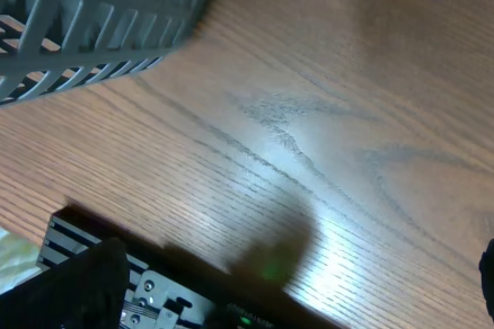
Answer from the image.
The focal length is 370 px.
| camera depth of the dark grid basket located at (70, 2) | 15.2 cm |
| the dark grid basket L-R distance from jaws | Left by 9.5 cm |
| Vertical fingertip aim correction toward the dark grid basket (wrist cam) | Up |
